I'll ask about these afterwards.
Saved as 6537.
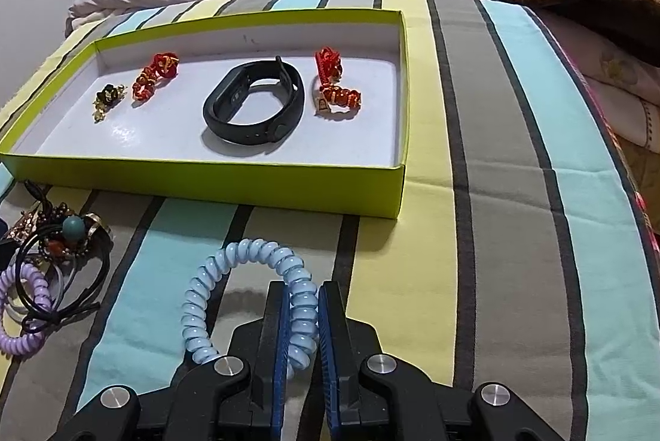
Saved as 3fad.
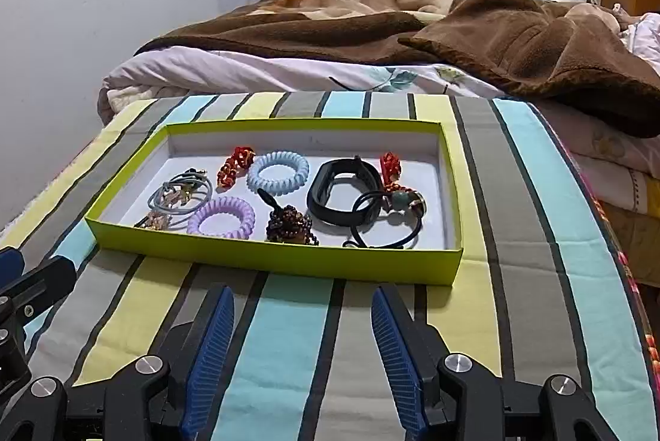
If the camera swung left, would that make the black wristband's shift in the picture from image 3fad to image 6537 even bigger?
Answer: No.
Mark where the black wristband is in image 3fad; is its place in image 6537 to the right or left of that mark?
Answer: Left.
